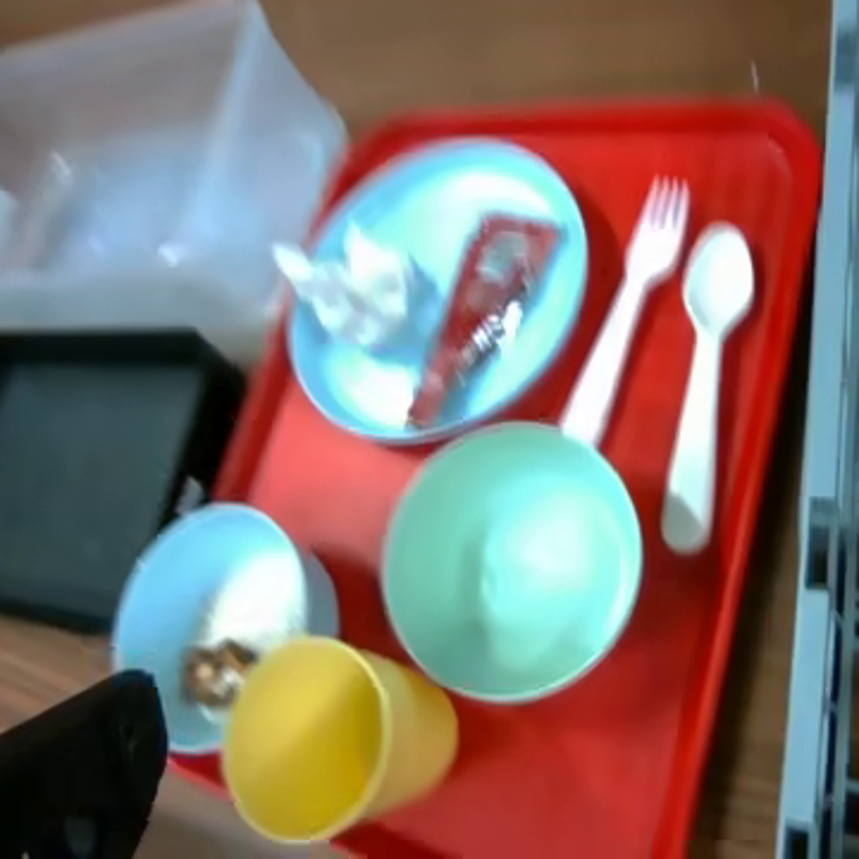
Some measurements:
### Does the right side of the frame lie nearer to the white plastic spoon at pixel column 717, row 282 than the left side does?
yes

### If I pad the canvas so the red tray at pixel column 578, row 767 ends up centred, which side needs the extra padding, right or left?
right

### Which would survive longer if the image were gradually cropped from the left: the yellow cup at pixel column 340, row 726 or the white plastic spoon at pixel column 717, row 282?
the white plastic spoon

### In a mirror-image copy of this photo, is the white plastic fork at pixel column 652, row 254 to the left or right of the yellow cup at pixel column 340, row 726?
left

